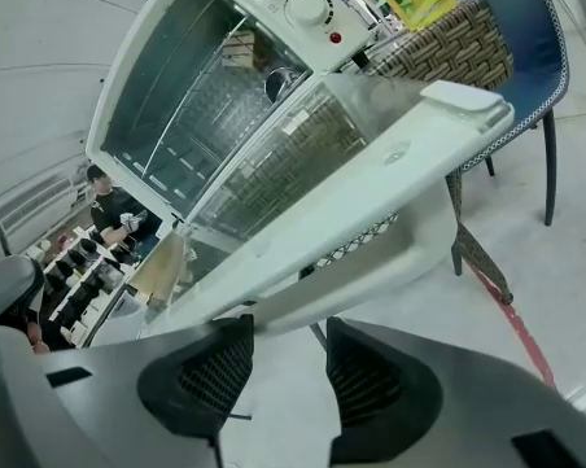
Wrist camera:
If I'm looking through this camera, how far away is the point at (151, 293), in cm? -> 28.8 cm
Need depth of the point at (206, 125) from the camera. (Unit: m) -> 0.433 m
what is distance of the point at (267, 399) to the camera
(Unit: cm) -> 77.8 cm
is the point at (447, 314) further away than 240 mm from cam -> yes
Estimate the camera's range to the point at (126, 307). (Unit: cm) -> 185.5 cm
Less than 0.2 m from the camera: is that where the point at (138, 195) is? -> no
